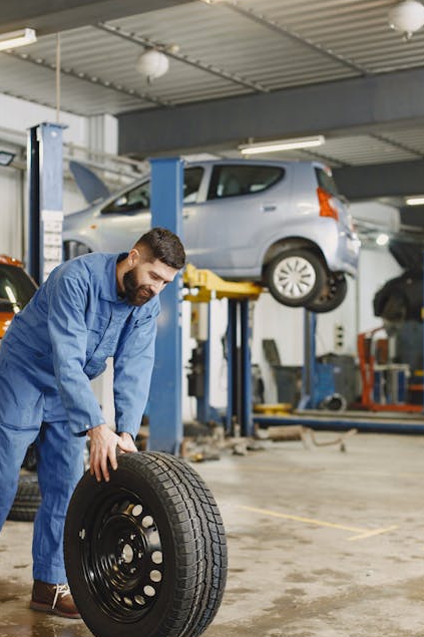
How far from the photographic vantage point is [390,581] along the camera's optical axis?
4252mm

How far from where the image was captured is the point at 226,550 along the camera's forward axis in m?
3.10

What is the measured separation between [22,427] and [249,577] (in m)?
1.44

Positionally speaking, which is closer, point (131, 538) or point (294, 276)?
point (131, 538)

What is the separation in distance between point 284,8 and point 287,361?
9.92 meters

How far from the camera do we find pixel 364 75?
35.4 ft

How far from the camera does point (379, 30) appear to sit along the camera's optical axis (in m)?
9.43

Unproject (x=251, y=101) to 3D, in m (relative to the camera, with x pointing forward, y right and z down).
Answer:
(11.49, 0.50, -2.74)

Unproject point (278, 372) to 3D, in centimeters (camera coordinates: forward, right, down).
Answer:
(1666, 121, 99)

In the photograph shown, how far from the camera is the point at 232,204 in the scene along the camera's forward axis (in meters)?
9.50

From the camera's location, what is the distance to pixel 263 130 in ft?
37.1

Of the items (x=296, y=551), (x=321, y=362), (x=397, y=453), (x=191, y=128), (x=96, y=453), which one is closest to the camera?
(x=96, y=453)

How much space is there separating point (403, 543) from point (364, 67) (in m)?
6.84

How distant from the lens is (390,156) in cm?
1506

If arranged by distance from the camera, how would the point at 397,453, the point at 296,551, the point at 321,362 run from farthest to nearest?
the point at 321,362 > the point at 397,453 > the point at 296,551

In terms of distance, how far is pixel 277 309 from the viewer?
57.7 feet

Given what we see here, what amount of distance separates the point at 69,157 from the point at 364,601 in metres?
8.64

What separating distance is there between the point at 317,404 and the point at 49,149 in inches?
367

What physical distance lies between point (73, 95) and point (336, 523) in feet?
26.2

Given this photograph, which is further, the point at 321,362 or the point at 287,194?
the point at 321,362

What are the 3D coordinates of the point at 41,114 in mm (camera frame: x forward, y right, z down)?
(12231, -2306, -2753)

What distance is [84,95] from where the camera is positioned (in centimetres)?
1194
